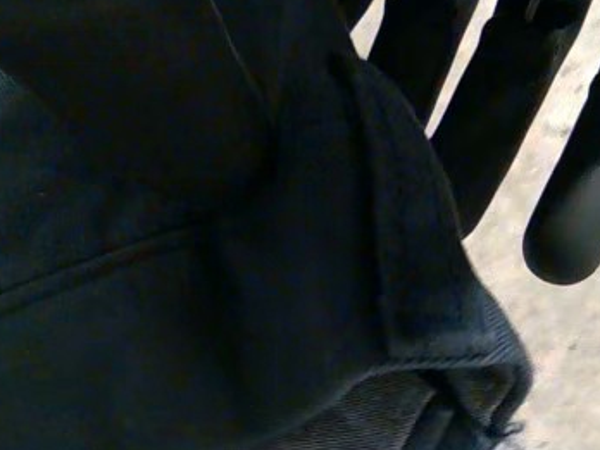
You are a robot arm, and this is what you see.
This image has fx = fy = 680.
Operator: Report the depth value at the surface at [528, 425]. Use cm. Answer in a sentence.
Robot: From the look of it, the surface at [528, 425] is 60.0 cm from the camera.
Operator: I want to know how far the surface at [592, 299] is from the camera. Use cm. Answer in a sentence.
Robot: Along the camera's viewing axis, the surface at [592, 299] is 60.0 cm out.
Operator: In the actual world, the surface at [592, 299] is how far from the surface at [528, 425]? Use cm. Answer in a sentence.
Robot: Measured in 3D, the distance from the surface at [592, 299] to the surface at [528, 425] is 13.0 cm.
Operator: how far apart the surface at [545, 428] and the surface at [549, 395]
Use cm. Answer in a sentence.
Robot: Between the surface at [545, 428] and the surface at [549, 395], the distance is 3.0 cm.
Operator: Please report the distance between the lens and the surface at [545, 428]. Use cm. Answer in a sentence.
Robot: From the look of it, the surface at [545, 428] is 59.6 cm from the camera.
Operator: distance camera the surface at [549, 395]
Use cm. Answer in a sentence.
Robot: The estimated depth of the surface at [549, 395] from the camera is 59.9 cm.
